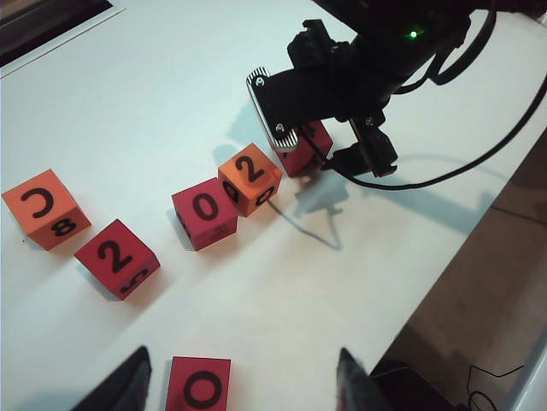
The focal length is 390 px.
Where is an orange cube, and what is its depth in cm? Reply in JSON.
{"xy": [40, 203], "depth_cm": 37.3}
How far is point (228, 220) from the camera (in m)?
0.40
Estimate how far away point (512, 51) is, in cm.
63.5
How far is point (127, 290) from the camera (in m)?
0.39
